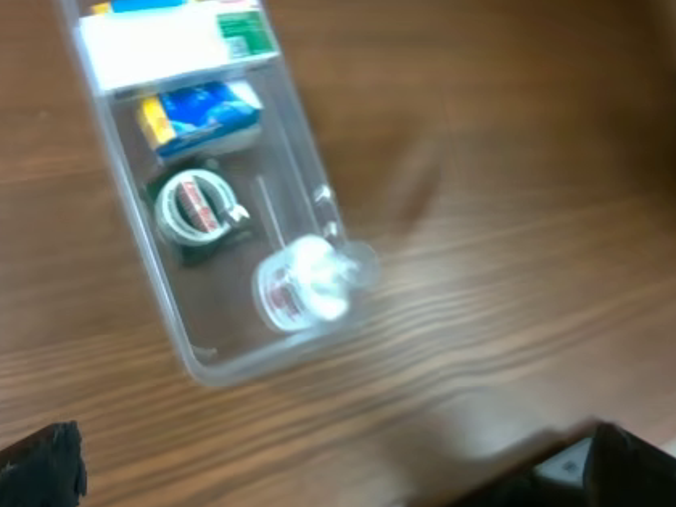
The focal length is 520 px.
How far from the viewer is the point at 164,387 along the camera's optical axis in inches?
15.26

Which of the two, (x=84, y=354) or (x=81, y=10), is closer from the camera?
(x=84, y=354)

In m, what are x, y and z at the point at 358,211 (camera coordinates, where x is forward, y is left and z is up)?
(0.492, -0.019, 0.039)

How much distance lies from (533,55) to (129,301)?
21.65 inches

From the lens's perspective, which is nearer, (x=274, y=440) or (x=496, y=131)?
(x=274, y=440)

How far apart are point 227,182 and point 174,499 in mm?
250

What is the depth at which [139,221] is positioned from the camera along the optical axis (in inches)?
16.08

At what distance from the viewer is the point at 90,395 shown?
36.6cm

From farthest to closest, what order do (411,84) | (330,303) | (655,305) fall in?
(655,305), (411,84), (330,303)

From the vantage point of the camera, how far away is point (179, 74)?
1.138 feet

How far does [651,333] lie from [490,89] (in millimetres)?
347

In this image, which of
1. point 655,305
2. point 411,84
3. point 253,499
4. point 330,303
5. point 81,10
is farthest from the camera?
point 655,305

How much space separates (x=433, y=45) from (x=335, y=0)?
0.393ft

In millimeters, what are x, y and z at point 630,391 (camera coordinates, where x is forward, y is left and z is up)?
(580, -328, -155)

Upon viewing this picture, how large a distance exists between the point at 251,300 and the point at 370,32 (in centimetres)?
31.3

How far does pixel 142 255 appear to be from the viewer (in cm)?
40.4

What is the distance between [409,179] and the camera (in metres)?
0.525

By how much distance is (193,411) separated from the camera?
1.285 ft

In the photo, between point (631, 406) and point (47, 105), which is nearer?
point (47, 105)

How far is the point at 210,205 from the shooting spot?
40.4cm

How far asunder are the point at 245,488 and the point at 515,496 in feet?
0.782

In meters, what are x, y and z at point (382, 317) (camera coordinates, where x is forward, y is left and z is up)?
(0.475, -0.040, -0.059)

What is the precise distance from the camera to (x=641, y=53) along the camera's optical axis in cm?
74.4
